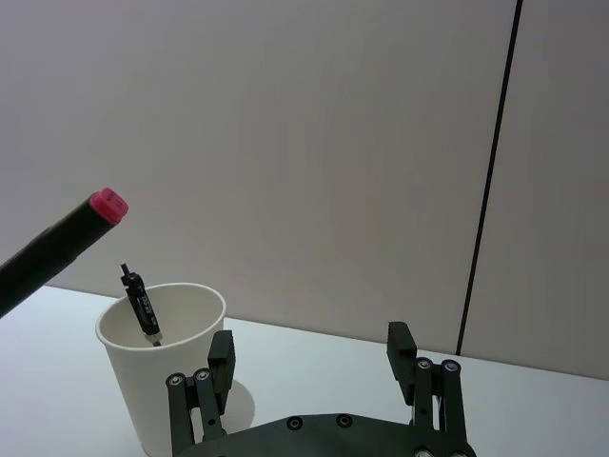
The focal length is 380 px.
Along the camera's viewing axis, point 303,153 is 36.0 centimetres out.
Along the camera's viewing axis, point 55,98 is 41.7 centimetres out.
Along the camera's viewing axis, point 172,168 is 41.0 centimetres out.
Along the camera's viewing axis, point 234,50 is 34.1 centimetres out.
